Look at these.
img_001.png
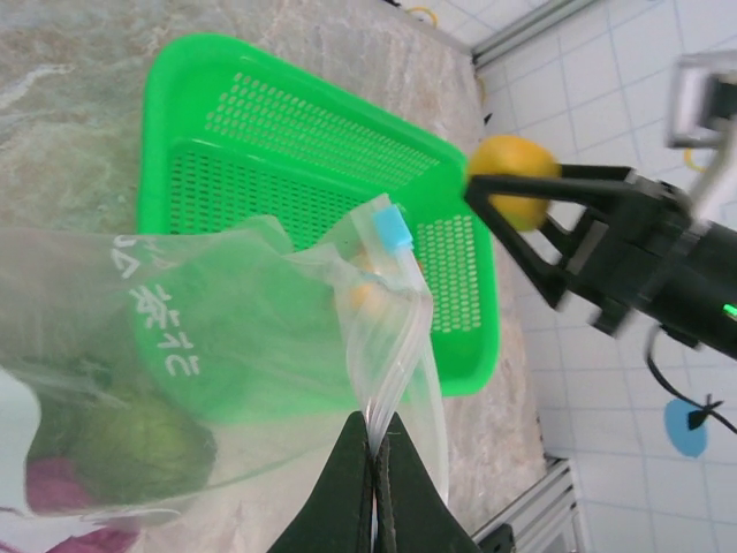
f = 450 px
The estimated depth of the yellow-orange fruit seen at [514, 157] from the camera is 0.241 m.
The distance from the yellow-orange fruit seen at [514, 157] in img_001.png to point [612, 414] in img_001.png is 0.628 m.
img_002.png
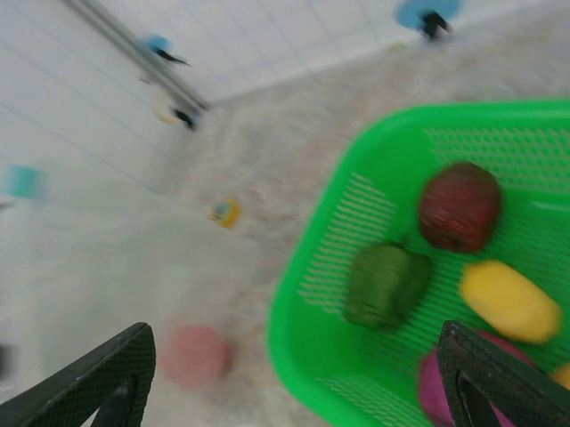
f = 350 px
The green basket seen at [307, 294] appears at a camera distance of 0.317 m.
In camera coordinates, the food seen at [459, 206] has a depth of 0.275 m.
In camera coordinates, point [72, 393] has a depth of 0.062 m.
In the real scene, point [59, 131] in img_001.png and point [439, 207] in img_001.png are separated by 0.390 m, point to point.
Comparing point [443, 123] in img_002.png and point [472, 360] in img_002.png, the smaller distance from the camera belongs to point [472, 360] in img_002.png.
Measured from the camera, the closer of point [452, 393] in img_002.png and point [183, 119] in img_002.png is point [452, 393] in img_002.png.
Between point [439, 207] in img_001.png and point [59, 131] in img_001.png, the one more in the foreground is point [59, 131] in img_001.png.
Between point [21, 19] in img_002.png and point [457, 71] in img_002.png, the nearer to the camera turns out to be point [457, 71] in img_002.png.
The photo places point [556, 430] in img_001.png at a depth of 0.775 m.
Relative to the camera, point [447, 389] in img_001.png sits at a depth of 0.433 m.
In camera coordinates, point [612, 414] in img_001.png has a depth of 0.710 m.
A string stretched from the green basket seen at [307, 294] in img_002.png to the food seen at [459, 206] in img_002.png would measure 0.147 m.
